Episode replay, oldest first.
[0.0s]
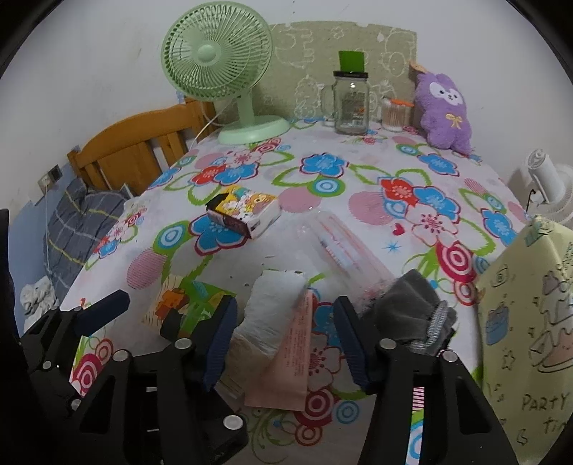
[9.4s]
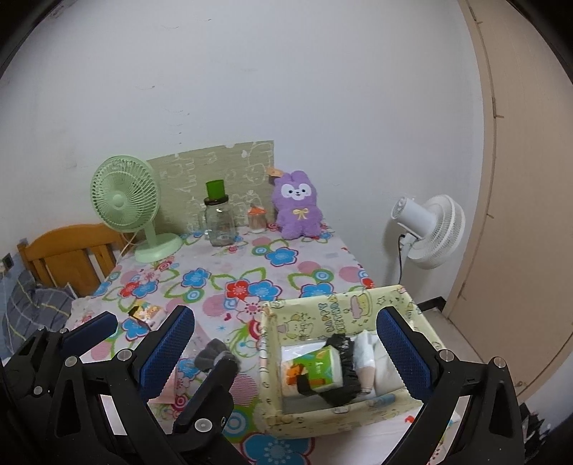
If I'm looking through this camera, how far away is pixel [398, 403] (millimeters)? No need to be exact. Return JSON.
{"result_mm": 147}
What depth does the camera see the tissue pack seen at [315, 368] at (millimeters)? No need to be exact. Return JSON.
{"result_mm": 222}
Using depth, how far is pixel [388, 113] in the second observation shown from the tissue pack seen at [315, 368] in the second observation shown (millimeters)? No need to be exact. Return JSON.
{"result_mm": 825}
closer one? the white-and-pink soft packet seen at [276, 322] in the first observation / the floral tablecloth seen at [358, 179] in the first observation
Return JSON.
{"result": "white-and-pink soft packet"}
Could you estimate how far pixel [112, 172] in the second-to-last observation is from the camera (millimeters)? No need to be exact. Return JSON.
{"result_mm": 735}
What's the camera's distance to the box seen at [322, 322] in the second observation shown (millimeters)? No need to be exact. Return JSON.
{"result_mm": 281}
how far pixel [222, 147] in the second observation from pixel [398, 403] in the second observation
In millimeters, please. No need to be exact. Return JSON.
{"result_mm": 735}
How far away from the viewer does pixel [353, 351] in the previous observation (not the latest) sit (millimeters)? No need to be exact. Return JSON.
{"result_mm": 82}
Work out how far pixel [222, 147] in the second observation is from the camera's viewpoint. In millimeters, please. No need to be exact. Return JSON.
{"result_mm": 634}
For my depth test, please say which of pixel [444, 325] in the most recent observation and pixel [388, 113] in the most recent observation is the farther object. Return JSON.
{"result": "pixel [444, 325] in the most recent observation"}
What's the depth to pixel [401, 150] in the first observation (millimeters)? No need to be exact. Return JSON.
{"result_mm": 346}
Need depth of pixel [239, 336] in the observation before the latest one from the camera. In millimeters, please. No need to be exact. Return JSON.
{"result_mm": 127}
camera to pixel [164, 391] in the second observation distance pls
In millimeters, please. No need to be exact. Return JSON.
{"result_mm": 228}
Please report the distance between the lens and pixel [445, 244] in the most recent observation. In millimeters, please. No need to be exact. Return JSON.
{"result_mm": 566}
